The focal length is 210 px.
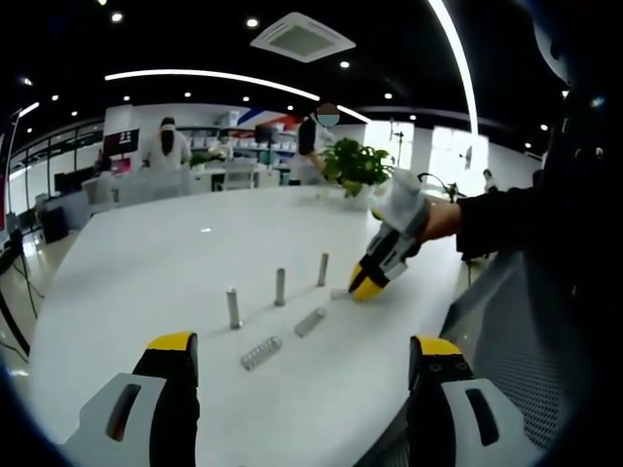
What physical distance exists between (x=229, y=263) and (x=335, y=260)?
0.735 ft

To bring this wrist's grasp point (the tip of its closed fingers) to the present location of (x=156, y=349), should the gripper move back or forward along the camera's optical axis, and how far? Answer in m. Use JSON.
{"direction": "back", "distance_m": 0.050}

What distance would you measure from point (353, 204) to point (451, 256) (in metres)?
0.530

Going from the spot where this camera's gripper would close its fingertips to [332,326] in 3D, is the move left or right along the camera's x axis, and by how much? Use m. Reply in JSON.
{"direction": "right", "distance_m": 0.028}

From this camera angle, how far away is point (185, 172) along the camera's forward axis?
1090 millimetres

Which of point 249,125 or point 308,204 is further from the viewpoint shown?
point 249,125

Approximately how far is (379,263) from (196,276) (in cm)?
31.7

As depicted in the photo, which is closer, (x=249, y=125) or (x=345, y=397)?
(x=345, y=397)

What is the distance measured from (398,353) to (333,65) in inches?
169.01

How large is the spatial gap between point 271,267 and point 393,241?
0.756 ft

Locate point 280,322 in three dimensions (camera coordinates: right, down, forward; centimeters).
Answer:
(-3.8, 10.8, 25.9)

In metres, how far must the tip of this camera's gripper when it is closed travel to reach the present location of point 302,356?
0.120

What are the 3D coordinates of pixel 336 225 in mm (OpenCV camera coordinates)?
(91, -55, 694)

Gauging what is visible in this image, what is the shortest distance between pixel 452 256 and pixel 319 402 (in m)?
0.584

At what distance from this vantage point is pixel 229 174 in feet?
9.008

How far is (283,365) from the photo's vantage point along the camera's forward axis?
7.73 inches

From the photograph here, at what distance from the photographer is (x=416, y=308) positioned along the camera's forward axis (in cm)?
30.2

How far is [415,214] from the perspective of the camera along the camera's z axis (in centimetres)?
23.8

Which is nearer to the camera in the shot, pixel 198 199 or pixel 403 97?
pixel 198 199

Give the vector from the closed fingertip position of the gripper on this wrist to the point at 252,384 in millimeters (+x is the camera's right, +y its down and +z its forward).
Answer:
(-61, 86, 51)

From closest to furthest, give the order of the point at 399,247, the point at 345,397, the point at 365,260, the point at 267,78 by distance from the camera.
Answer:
1. the point at 345,397
2. the point at 399,247
3. the point at 365,260
4. the point at 267,78

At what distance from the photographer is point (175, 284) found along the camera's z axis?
0.297 metres

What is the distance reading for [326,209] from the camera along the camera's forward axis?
0.901m

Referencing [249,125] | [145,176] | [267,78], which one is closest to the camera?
[145,176]

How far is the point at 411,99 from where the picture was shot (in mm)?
3419

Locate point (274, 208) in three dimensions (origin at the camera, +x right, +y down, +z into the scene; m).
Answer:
(-0.145, -0.135, 0.833)

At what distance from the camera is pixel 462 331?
22.7cm
